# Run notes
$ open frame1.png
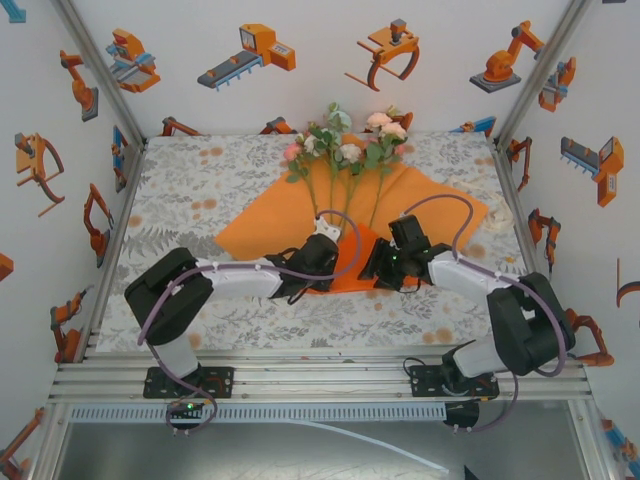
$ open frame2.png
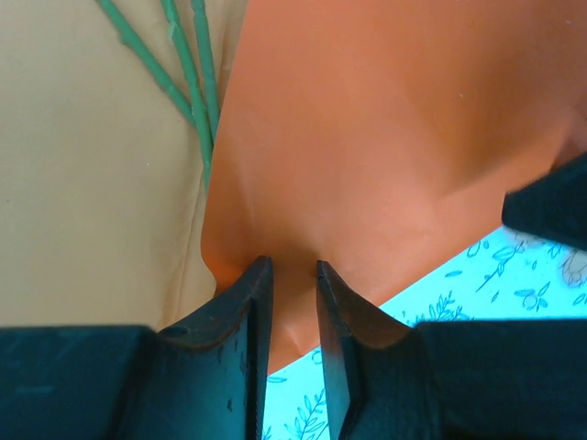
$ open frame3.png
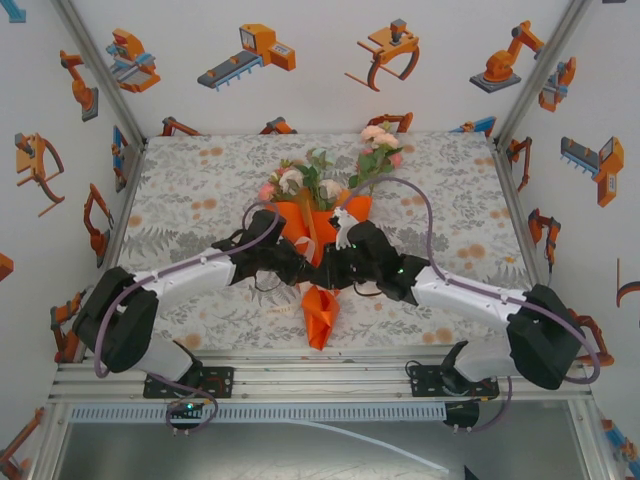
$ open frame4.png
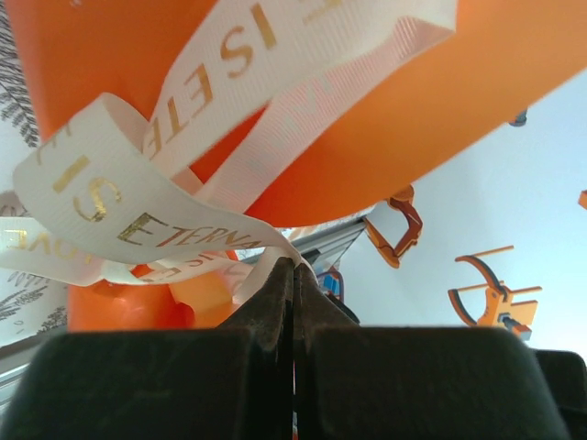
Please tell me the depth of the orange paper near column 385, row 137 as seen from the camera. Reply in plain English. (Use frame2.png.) Approximately 154 mm.
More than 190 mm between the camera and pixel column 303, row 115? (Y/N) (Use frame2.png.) N
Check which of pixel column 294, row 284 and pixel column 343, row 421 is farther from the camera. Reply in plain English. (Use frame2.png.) That would be pixel column 294, row 284.
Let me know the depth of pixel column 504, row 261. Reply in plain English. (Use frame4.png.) Somewhere near 650 mm.
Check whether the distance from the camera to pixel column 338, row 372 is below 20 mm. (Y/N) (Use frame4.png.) N
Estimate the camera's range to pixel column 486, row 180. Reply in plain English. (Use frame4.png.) About 648 mm from the camera.
